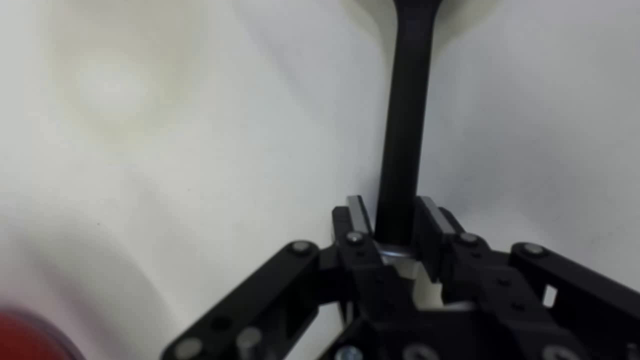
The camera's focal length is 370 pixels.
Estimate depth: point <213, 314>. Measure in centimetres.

9.0 cm

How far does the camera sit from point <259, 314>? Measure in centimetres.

9.0 cm

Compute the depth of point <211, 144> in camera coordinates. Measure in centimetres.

19.2 cm

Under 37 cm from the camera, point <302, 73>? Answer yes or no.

yes

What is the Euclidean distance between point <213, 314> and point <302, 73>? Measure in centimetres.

12.2 cm

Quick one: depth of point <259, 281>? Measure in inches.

4.1 in

